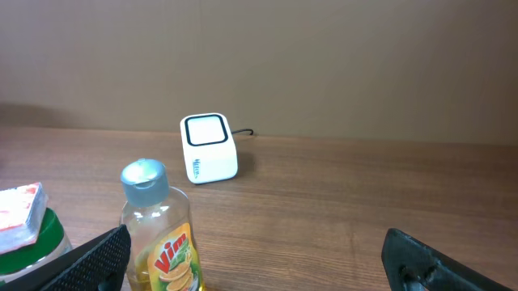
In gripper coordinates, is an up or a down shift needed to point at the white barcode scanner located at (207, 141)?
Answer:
down
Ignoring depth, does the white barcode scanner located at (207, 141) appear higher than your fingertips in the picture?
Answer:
yes
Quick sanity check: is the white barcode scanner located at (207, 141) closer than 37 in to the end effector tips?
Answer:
yes
